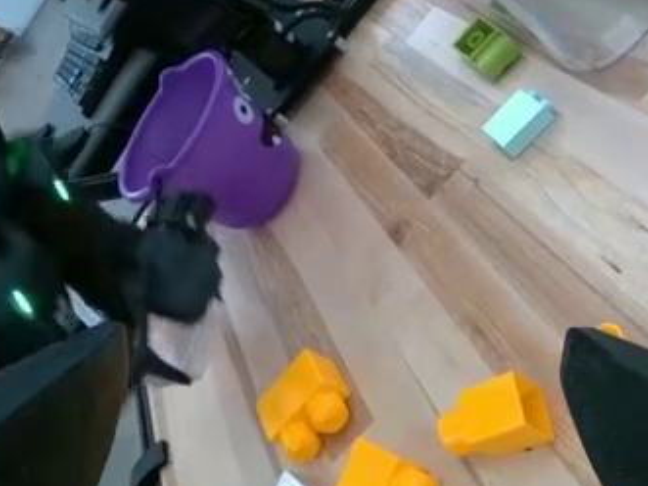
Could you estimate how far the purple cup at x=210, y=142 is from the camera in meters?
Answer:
around 0.567 metres
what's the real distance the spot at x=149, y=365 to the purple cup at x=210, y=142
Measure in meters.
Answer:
around 0.213 metres
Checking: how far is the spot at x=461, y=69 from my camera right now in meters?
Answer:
around 0.550 metres
